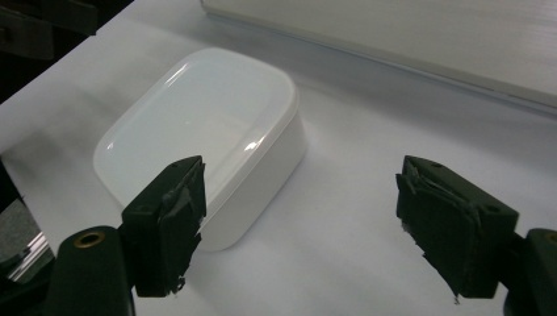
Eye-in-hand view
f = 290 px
Say the depth of the point at (237, 30).
About 32.8 cm
What's the depth of the point at (322, 13) in this frame?
About 28.0 cm
Is the point at (138, 24) less than 20 cm away from where the picture was taken?
No
If I'm looking through this camera, how far away is the point at (396, 78)?
About 23.3 cm
Tell me the distance from the viewpoint to the point at (183, 261).
About 7.9 cm
How much distance separates the camera from the point at (518, 67)?
About 19.1 cm
Can you estimate how far the point at (396, 78) is from the point at (322, 13)?
About 10.5 cm
